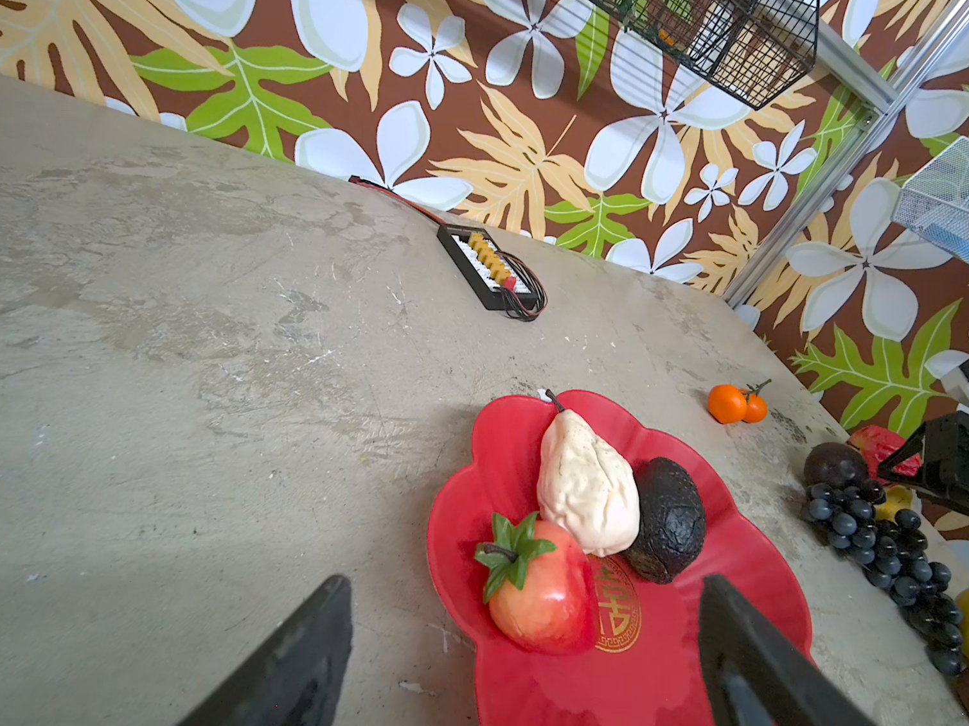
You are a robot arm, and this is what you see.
Which way, right or left, should a helper shove the dark bumpy plastic avocado, as seen by the camera, so the gap between it and the gripper grows?

Right

If the gripper pulled the dark bumpy plastic avocado sideways toward itself, which way would the dark bumpy plastic avocado slide, left or right, from the camera's view?

Left

